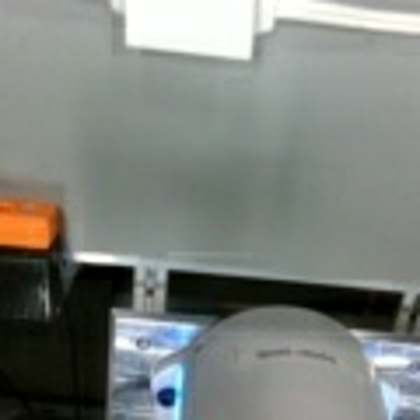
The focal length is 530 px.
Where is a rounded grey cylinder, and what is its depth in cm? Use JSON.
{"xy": [281, 362], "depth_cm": 34.0}
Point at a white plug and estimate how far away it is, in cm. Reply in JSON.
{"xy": [190, 26], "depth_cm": 17.8}
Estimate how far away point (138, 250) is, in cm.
24.4
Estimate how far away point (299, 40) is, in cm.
20.5
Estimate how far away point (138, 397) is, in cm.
41.7
